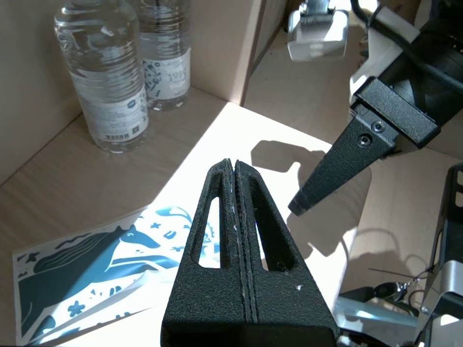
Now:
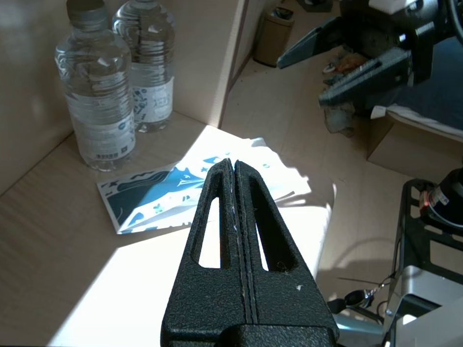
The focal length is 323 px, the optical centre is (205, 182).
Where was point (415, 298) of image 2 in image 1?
[456, 297]
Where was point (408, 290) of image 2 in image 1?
[448, 287]
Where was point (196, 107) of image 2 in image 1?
[216, 82]
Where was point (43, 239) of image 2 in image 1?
[49, 226]
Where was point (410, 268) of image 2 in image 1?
[452, 263]
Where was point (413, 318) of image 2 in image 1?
[453, 320]
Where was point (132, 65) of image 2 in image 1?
[143, 35]
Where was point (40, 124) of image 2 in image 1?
[47, 102]
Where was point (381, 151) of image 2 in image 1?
hidden
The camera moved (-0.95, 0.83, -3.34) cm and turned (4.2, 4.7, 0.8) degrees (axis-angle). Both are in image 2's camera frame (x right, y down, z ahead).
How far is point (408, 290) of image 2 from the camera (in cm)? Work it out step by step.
Match in image 1: (448, 287)
Lens distortion: small
Corrected for the turn = (448, 287) rotated by (-4.2, -4.7, -0.8) degrees = (416, 304)
Shift in y = 304 - 290 = 14 px
Pixels from centre = 304 - 182 = 122 px
Depth = (focal length · move down - pixels from centre · move ahead) / shift = (323 · 0.83 - 122 · (-3.34)) / 14 = (268.09 - (-407.48)) / 14 = 675.57 / 14 = 48.3 cm
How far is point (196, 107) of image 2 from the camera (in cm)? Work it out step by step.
Match in image 1: (216, 82)
Lens distortion: small
Corrected for the turn = (216, 82) rotated by (-4.2, -4.7, -0.8) degrees = (188, 107)
Shift in x = 188 - 196 = -8 px, too small to triangulate
Estimated depth ≈ 45.3 cm
